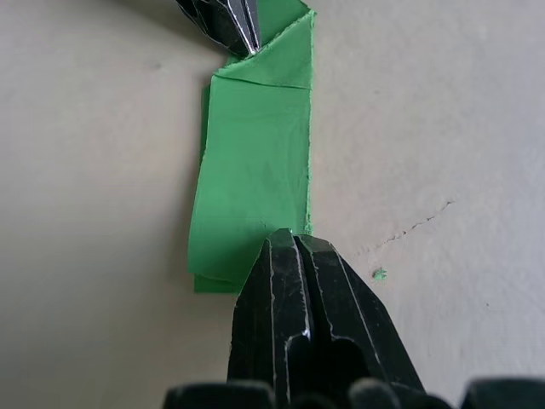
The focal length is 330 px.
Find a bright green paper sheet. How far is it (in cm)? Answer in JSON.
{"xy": [254, 176], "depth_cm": 11.2}
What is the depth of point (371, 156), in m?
0.119
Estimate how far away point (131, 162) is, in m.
0.106
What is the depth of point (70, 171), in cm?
10.3
